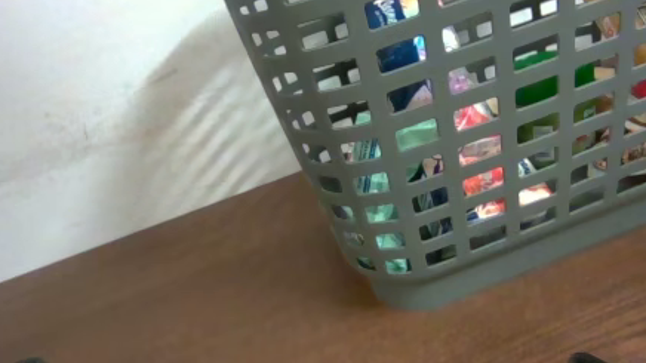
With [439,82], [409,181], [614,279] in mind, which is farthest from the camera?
[614,279]

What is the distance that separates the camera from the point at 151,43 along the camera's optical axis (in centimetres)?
54.4

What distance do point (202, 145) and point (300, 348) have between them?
0.327 meters

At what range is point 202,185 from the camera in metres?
0.618

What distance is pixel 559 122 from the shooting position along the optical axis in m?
0.285

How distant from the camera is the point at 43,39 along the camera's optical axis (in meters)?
0.521

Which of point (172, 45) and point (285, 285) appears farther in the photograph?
point (172, 45)

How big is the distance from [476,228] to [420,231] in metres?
0.037

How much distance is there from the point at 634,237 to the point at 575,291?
0.073 meters

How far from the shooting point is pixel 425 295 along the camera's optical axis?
339 mm

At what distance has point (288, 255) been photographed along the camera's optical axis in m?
0.467

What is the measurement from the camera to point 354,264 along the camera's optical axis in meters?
0.344

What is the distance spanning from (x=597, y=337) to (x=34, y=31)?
1.915ft

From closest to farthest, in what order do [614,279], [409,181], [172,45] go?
[409,181], [614,279], [172,45]

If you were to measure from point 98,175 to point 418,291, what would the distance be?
1.407ft

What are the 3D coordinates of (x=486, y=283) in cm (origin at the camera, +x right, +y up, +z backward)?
(12.0, -7.5, -34.7)

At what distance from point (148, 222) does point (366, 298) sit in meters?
0.357

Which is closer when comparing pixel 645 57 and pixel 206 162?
pixel 645 57

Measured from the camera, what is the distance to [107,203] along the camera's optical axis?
60.0cm

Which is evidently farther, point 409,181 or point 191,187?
point 191,187

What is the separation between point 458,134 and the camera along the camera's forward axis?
27.3 cm

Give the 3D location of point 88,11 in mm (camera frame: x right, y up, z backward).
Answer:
(-249, 180, -520)

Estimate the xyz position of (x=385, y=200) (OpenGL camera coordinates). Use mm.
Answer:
(38, -12, -288)
